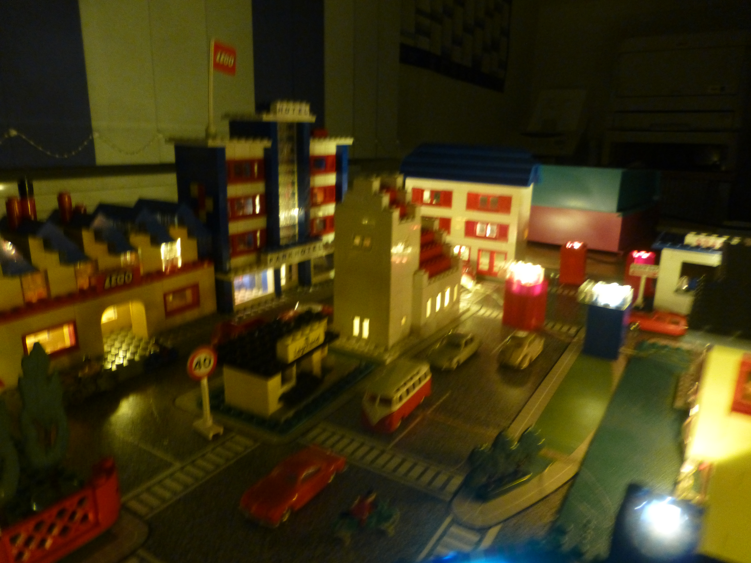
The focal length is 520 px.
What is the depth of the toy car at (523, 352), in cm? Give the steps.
Edge pixels: (500, 350), (542, 349)
True size ≈ 3.0 cm
Size in the image = √((542 - 500)² + (350 - 349)²) = 42 px
Distance = focal length × true size / size in the image = 520 × 3.0 / 42 = 37.1 cm
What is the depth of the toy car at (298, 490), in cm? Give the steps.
Edge pixels: (251, 518), (330, 452)
True size ≈ 4.5 cm
Size in the image = √((330 - 251)² + (518 - 452)²) = 103 px
Distance = focal length × true size / size in the image = 520 × 4.5 / 103 = 22.7 cm
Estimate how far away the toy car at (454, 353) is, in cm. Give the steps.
Edge pixels: (433, 366), (472, 334)
True size ≈ 3.7 cm
Size in the image = √((472 - 433)² + (366 - 334)²) = 50 px
Distance = focal length × true size / size in the image = 520 × 3.7 / 50 = 38.5 cm
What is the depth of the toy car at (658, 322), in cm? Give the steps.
Edge pixels: (630, 316), (687, 327)
True size ≈ 4.9 cm
Size in the image = √((687 - 630)² + (327 - 316)²) = 58 px
Distance = focal length × true size / size in the image = 520 × 4.9 / 58 = 43.9 cm
